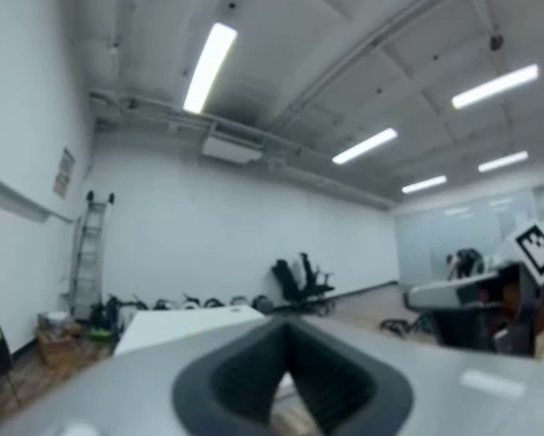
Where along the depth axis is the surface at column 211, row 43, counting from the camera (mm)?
around 1431 millimetres
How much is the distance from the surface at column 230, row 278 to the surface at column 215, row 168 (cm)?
around 206.5 centimetres
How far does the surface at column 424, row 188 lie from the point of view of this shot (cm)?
around 579.0 centimetres
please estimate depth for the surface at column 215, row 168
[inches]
around 145.6 inches
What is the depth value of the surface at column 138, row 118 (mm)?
around 2911 millimetres
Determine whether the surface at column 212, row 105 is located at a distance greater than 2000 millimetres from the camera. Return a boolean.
true
